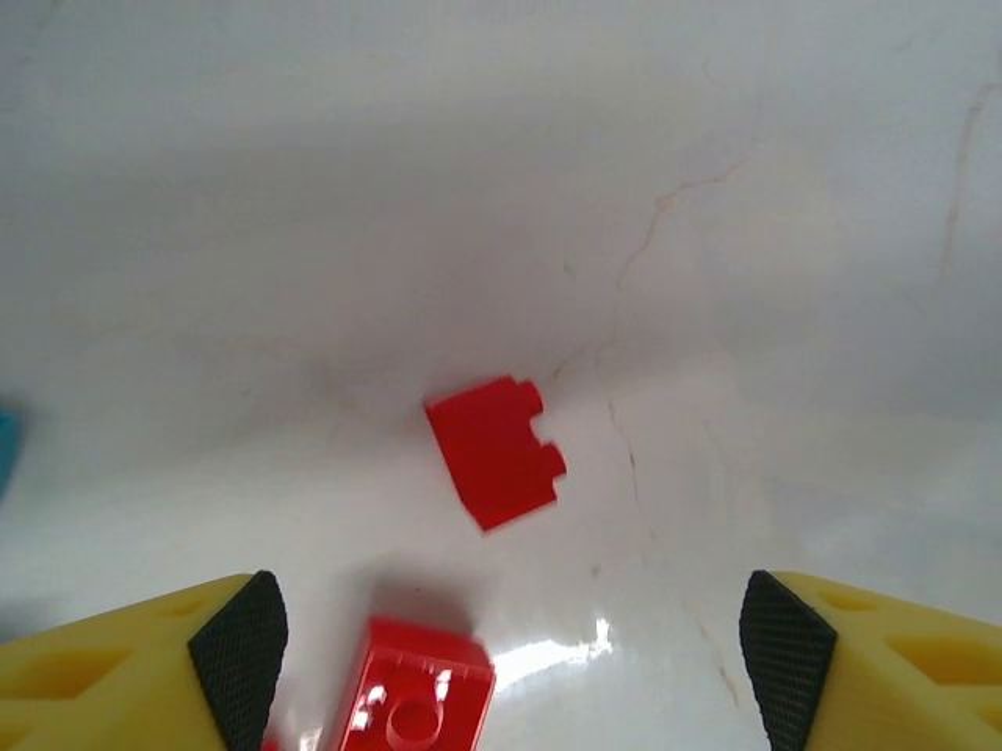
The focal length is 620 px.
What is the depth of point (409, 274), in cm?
16.8
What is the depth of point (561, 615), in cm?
17.7
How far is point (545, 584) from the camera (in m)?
0.176
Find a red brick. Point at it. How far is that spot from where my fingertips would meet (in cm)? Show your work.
Where the fingertips would meet: pixel (512, 603), depth ≈ 9.4 cm
Red brick: pixel (414, 692), depth ≈ 14.5 cm
Ahead = object depth - fingertip depth = 14.5 - 9.4 = 5.1 cm
Right of the fingertips ≈ -2.2 cm
Down from the fingertips ≈ 4.0 cm
Total distance = √(ahead² + right² + down²) = √(5.1² + (-2.2)² + 4.0²) = 6.8 cm
